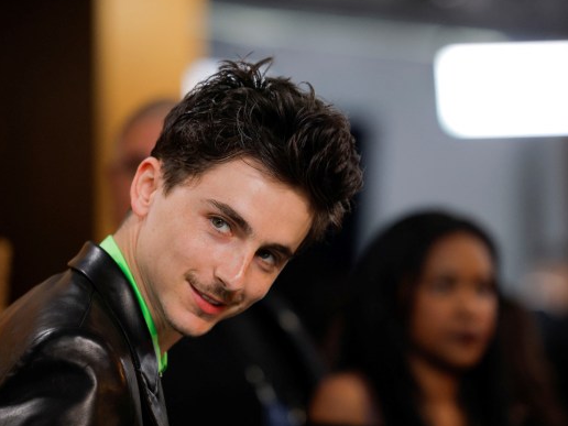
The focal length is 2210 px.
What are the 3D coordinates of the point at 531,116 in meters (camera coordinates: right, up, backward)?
(1.90, 0.74, -17.00)

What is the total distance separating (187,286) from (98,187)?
282cm

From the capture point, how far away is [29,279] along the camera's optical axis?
5508 millimetres

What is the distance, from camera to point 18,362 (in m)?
2.47

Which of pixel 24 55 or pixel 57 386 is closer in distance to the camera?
pixel 57 386

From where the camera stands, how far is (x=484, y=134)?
1908cm

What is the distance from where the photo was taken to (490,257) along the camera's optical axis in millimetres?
5985

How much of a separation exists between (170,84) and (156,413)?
12.0ft

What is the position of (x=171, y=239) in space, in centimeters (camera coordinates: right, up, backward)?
(-14, -3, -281)

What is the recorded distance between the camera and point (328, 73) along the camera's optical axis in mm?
19346

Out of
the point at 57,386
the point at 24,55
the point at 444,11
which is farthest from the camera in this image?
the point at 444,11

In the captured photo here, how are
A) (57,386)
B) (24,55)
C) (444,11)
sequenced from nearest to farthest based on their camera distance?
(57,386), (24,55), (444,11)

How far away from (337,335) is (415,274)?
31 cm

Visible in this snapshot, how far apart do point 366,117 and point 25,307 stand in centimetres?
1739

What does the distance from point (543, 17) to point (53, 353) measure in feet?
45.1

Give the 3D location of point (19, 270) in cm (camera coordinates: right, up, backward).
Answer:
(-66, -14, -554)

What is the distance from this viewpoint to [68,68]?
563 centimetres

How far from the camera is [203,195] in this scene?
2.79 m

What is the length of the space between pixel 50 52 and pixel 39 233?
45 centimetres

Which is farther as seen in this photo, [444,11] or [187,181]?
[444,11]

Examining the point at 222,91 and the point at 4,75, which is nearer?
the point at 222,91

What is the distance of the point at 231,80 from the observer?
289 cm

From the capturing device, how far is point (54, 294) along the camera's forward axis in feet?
8.80
